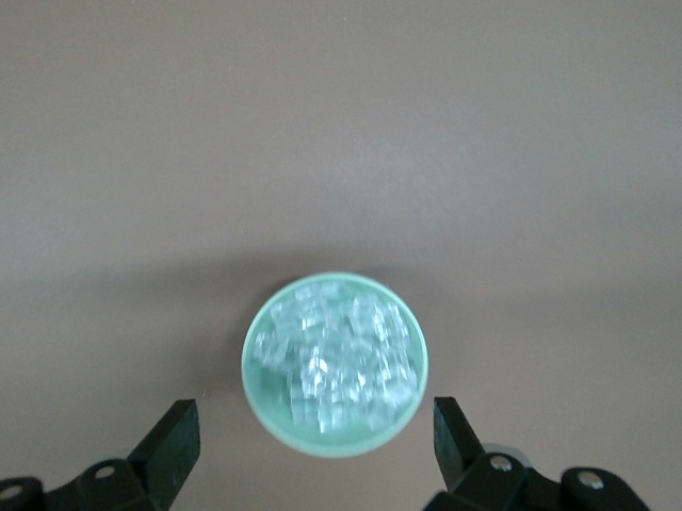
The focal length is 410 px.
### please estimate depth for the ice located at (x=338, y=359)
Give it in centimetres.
31.3 centimetres from the camera.

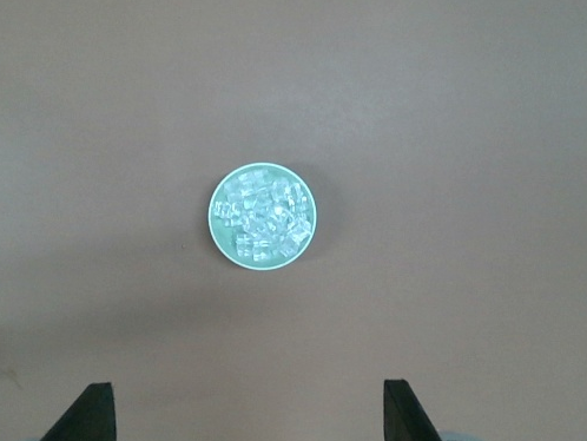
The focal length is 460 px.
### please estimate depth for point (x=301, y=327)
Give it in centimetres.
64.4 centimetres from the camera.

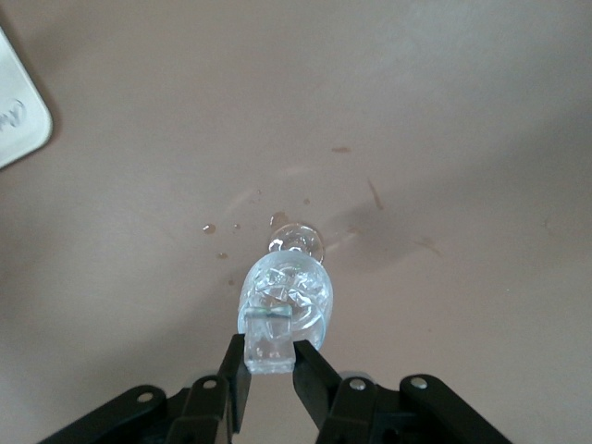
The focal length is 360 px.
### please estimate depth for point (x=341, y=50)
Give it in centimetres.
39.9 centimetres from the camera.

